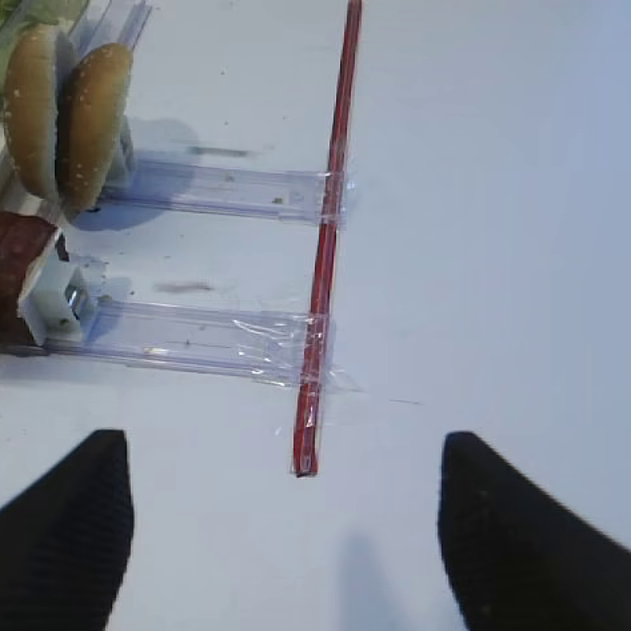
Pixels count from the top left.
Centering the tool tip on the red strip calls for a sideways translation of 0.4 inches to the right.
